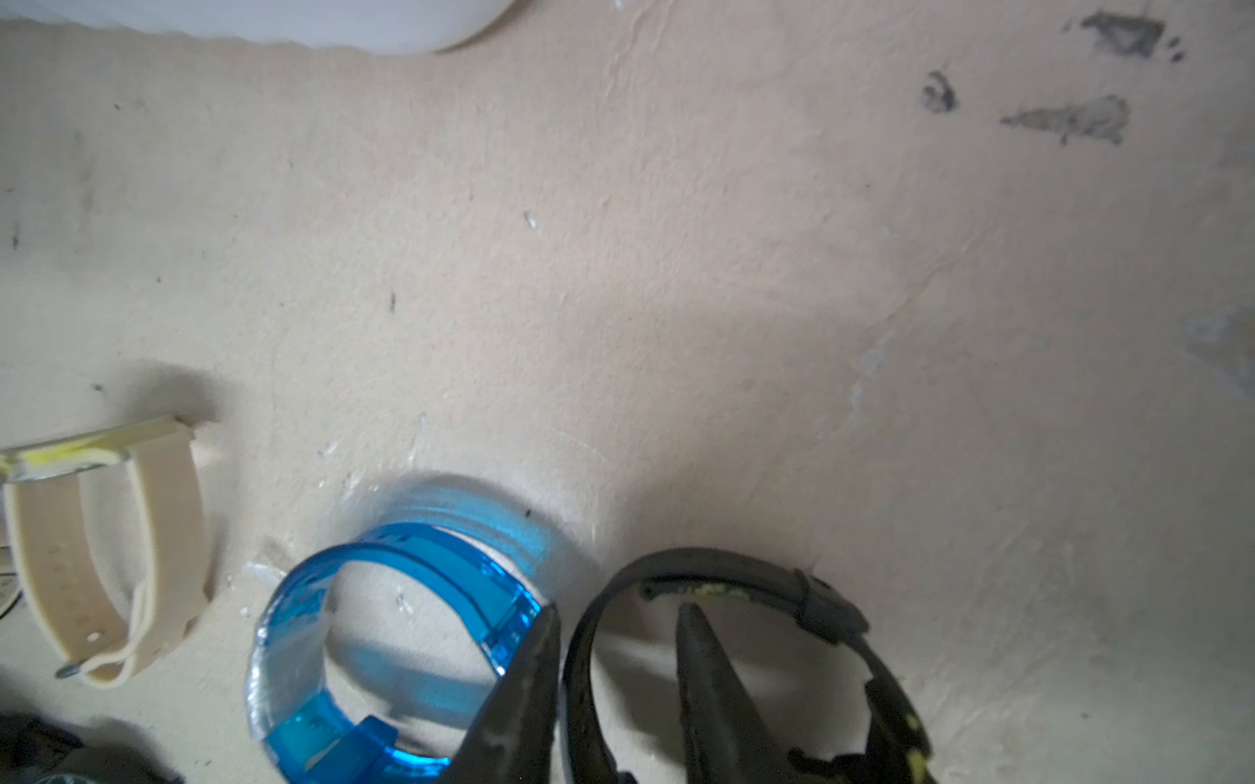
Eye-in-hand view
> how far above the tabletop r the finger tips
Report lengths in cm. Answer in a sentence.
The tool tip's height over the tabletop is 2.6cm.
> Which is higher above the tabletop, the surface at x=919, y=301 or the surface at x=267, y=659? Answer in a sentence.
The one that's higher is the surface at x=267, y=659.
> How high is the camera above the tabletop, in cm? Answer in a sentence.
The lens's height over the tabletop is 11.5cm.
